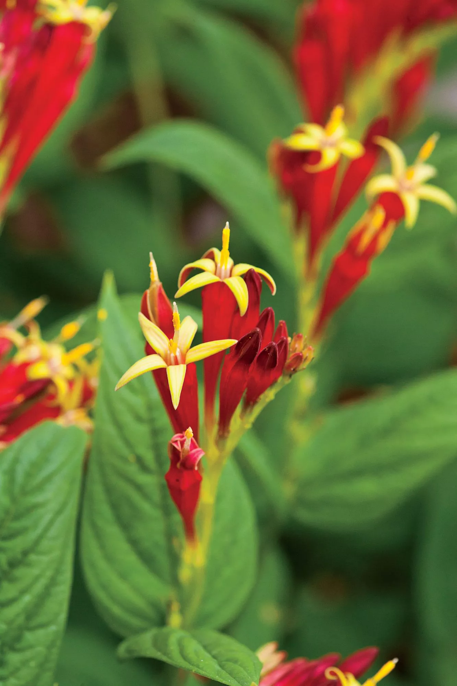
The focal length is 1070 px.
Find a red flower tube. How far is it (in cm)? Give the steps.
Location: (185, 477)
Opposite edges: (184, 432), (189, 540)
Apparent size = sqrt((189 - 184)**2 + (540 - 432)**2) = 108 px
True size ~ 2.4 cm
Depth = focal length * true size / apparent size = 1070 * 2.4 / 108 = 23.8 cm
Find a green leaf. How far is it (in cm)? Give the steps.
Location: (128, 487)
Opposite edges: (112, 278), (134, 632)
Apparent size = sqrt((134 - 112)**2 + (632 - 278)**2) = 355 px
True size ~ 8.8 cm
Depth = focal length * true size / apparent size = 1070 * 8.8 / 355 = 26.5 cm
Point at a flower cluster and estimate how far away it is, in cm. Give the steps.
Location: (223, 369)
Opposite edges: (187, 537), (228, 229)
Apparent size = sqrt((228 - 187)**2 + (537 - 229)**2) = 311 px
True size ~ 6.8 cm
Depth = focal length * true size / apparent size = 1070 * 6.8 / 311 = 23.4 cm
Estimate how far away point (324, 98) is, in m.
0.37
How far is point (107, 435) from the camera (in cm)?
25.9
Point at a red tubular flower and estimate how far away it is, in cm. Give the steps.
Location: (222, 304)
Opposite edges: (210, 430), (228, 226)
Apparent size = sqrt((228 - 210)**2 + (430 - 226)**2) = 205 px
True size ~ 4.5 cm
Depth = focal length * true size / apparent size = 1070 * 4.5 / 205 = 23.5 cm
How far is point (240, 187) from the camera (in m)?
0.36
